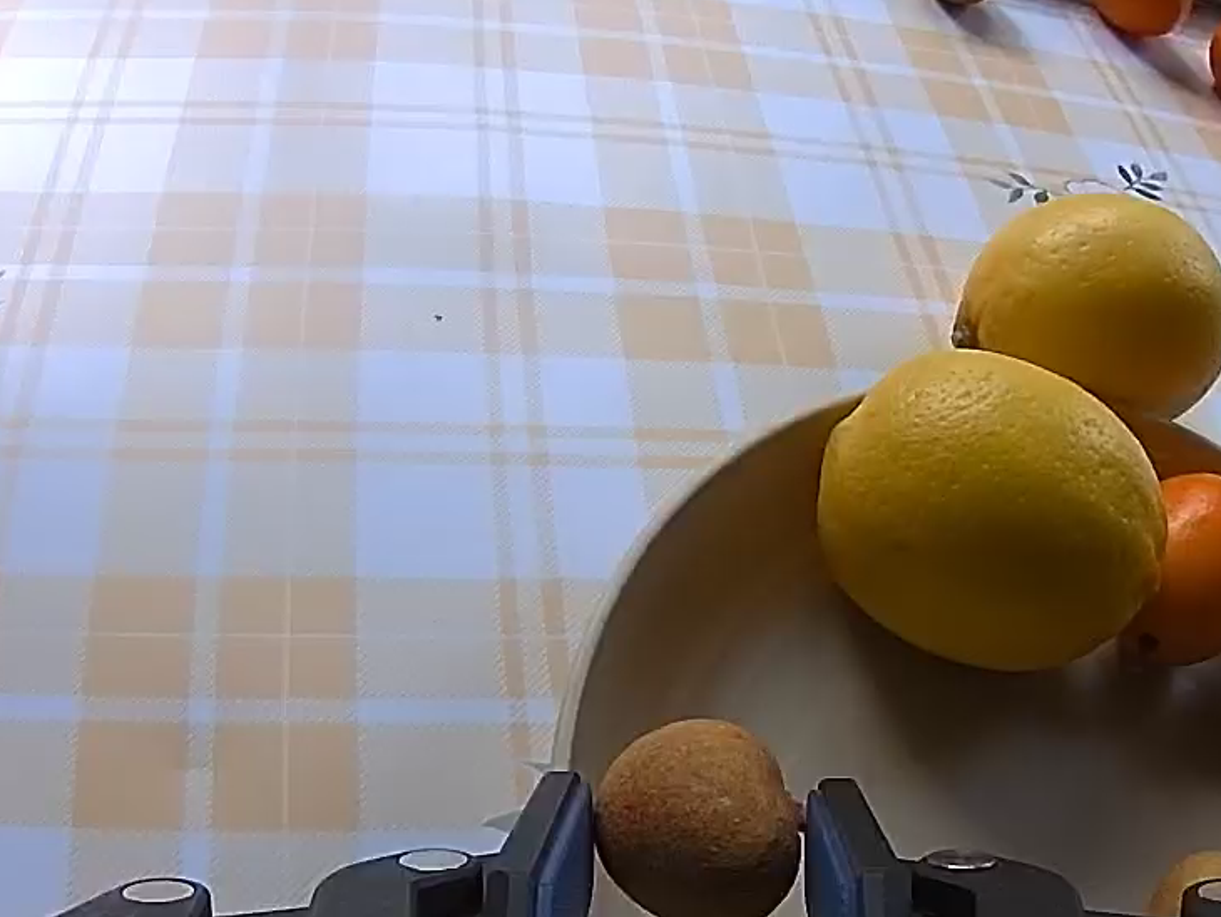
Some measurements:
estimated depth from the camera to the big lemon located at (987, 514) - 7.9 inches
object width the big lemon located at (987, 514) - 2.4 inches
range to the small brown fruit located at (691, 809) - 5.6 inches
